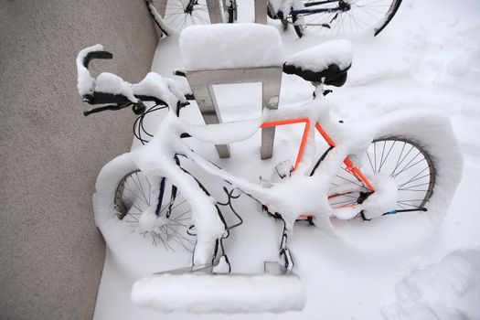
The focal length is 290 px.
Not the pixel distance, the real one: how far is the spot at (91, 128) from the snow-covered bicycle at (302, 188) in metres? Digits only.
1.26
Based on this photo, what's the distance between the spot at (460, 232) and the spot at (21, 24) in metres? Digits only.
2.55
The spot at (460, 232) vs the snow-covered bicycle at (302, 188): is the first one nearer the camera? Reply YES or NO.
NO.
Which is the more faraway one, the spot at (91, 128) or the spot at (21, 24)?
spot at (91, 128)
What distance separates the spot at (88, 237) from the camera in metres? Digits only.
1.68
